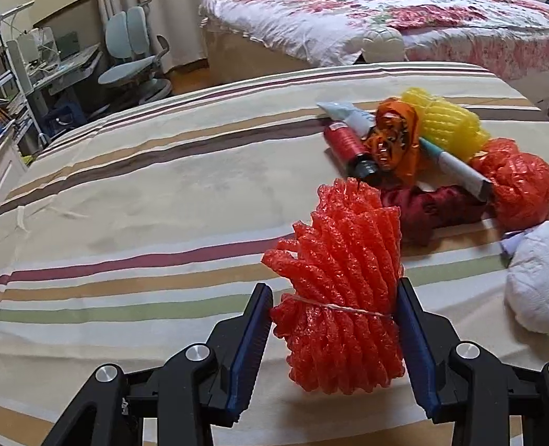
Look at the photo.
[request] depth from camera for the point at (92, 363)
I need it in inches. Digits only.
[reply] 6.5
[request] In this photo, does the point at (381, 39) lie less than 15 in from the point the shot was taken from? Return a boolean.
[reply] False
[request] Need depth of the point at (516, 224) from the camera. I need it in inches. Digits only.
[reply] 6.2
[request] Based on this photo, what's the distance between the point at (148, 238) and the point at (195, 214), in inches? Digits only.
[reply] 1.7
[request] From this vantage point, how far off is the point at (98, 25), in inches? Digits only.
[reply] 78.8
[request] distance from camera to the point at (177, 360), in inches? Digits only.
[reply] 3.0
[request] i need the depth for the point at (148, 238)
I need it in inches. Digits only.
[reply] 9.3
